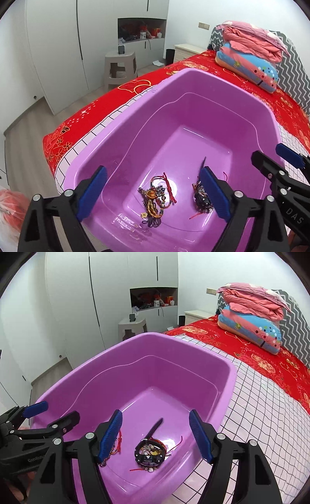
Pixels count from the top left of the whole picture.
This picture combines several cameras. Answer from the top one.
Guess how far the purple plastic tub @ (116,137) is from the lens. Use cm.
14.7 centimetres.
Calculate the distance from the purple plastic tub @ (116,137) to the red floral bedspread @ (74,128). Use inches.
12.3 inches.
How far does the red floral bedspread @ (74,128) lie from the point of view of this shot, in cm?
36.7 centimetres.
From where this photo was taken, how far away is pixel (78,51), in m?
0.972 metres.
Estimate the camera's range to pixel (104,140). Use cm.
12.8 centimetres.
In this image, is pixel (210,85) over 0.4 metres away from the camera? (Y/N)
N.
